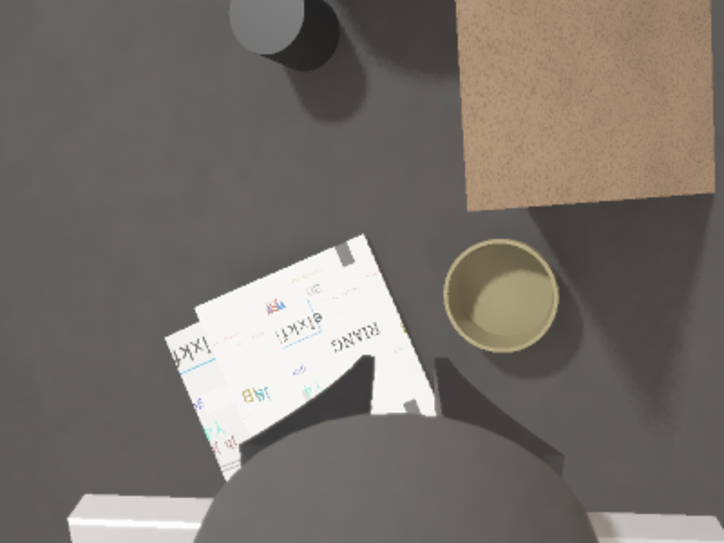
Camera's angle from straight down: 21 degrees
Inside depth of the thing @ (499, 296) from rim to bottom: 2.1 centimetres
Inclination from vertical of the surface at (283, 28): 90 degrees
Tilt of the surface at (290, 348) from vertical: 72 degrees
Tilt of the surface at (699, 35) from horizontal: 59 degrees
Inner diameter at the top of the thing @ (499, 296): 4.9 centimetres
